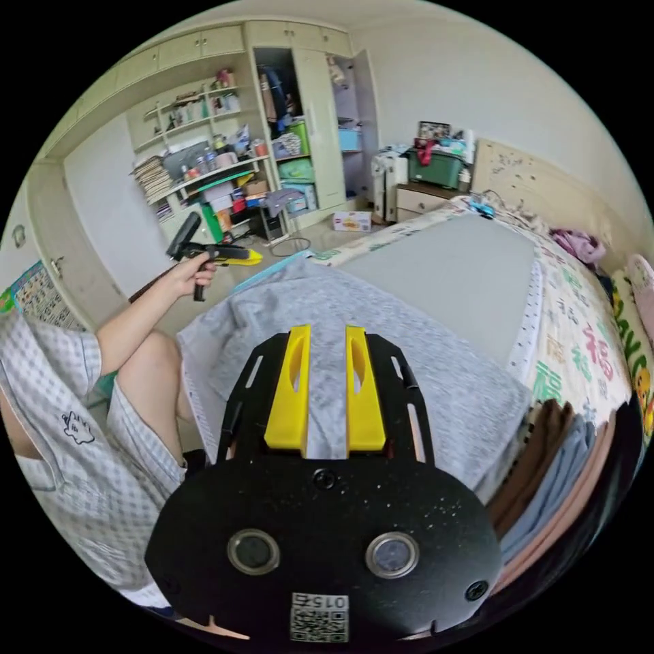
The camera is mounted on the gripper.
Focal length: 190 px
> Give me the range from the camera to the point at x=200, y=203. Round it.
Roughly 152 cm
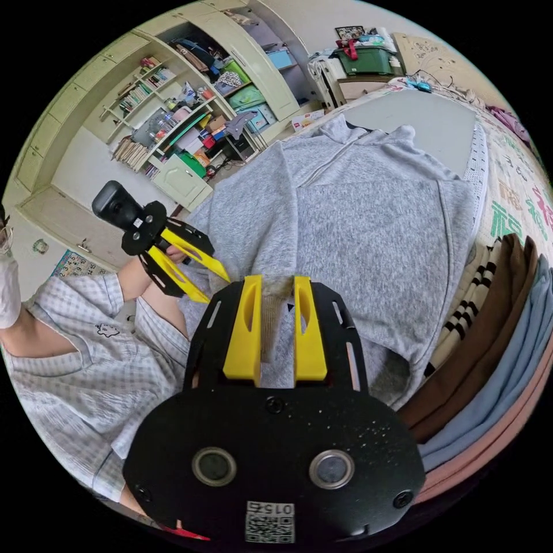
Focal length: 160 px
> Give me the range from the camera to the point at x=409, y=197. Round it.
Roughly 17 cm
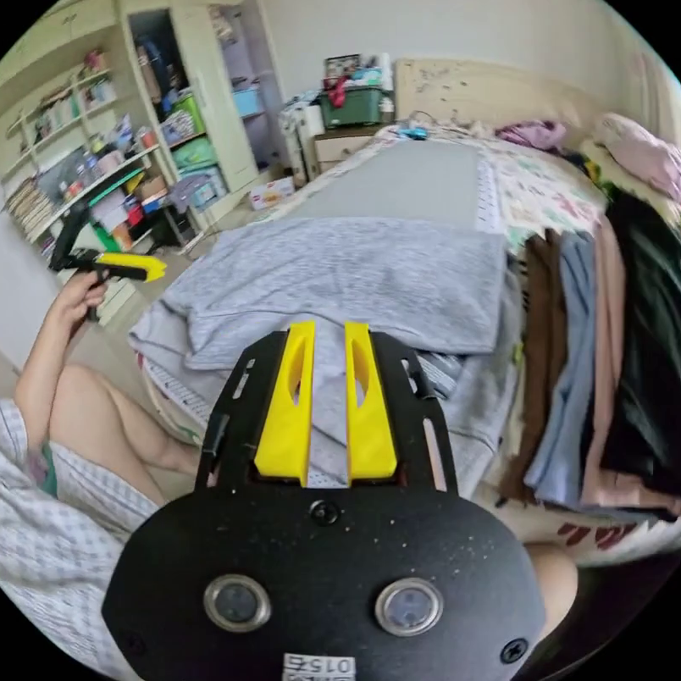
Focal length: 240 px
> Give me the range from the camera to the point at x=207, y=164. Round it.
Roughly 166 cm
